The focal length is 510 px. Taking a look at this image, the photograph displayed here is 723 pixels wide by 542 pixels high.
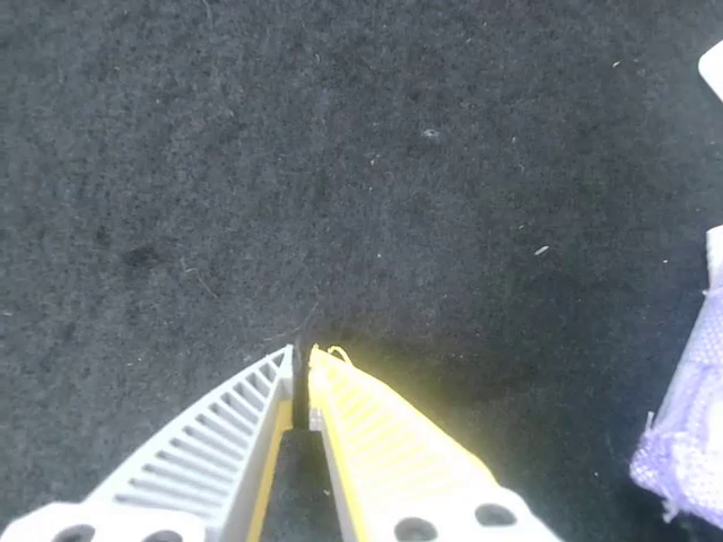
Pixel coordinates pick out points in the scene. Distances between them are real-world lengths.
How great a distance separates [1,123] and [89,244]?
0.084 feet

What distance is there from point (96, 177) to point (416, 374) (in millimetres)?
73

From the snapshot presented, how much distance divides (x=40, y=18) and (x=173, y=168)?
0.114 feet

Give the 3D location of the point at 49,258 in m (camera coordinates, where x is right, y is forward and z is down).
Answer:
(-0.054, 0.089, -0.003)

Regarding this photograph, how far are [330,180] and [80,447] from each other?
0.210 ft

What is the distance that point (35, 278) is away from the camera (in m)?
0.088

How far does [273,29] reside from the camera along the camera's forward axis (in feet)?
0.313

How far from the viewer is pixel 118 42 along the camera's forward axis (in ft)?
0.298

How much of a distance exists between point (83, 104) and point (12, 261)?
0.030 meters

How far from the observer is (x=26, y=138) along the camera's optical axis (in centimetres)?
8.9

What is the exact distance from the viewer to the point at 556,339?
0.098 meters

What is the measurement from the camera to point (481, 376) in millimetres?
96

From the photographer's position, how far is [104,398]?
90 mm

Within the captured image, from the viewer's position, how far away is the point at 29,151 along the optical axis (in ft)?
0.291

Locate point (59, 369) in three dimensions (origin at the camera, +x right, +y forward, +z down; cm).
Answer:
(-5.2, 8.8, 1.7)

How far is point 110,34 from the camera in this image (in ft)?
0.298

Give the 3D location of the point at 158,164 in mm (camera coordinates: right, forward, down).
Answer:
(-36, 92, -19)

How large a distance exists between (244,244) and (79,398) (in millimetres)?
38
